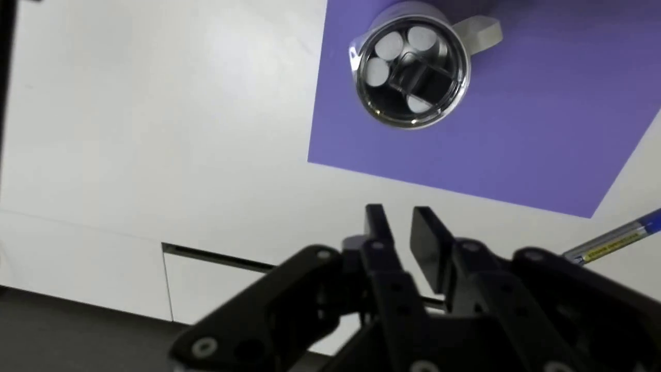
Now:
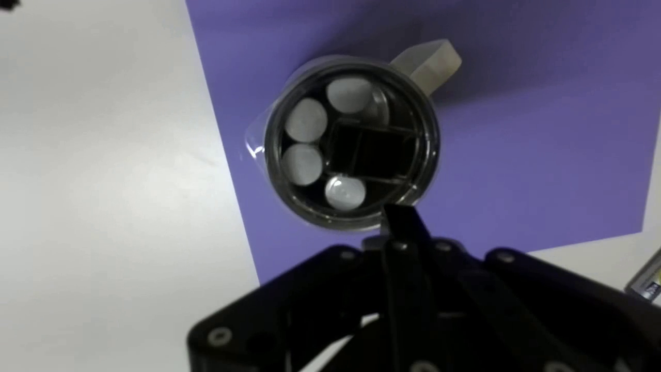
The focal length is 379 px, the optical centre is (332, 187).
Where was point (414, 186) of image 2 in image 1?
[439, 111]
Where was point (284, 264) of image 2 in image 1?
[331, 142]
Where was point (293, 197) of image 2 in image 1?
[364, 91]
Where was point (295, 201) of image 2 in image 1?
[363, 94]
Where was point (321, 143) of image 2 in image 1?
[392, 64]
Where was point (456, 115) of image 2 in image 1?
[493, 78]
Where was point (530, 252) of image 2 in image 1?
[505, 199]
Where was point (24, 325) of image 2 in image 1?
[147, 119]
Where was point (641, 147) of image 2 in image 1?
[620, 152]
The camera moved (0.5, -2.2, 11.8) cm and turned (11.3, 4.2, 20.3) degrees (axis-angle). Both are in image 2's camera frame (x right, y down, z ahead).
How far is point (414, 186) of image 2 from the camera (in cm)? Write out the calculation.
Same point in image 1: (439, 111)
Lens distortion: small
Corrected for the turn = (439, 111) rotated by (-11.3, -4.2, -20.3) degrees = (389, 160)
Disparity in y = 160 − 186 = -26 px
Pixels from centre = 160 − 187 = -27 px
Depth = (focal length × move down − pixels from centre × move ahead) ÷ disparity = (379 × (-2.2) − (-27) × 11.8) ÷ (-26) = (-833.8 − (-318.6)) ÷ (-26) = -515.2 ÷ (-26) = 19.8 cm
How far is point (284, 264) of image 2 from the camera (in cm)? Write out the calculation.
Same point in image 1: (331, 142)
Lens distortion: small
Corrected for the turn = (331, 142) rotated by (-11.3, -4.2, -20.3) degrees = (301, 224)
Disparity in y = 224 − 264 = -40 px
Pixels from centre = 224 − 187 = 37 px
Depth = (focal length × move down − pixels from centre × move ahead) ÷ disparity = (379 × (-2.2) − 37 × 11.8) ÷ (-40) = (-833.8 − 436.6) ÷ (-40) = -1270.4 ÷ (-40) = 31.8 cm
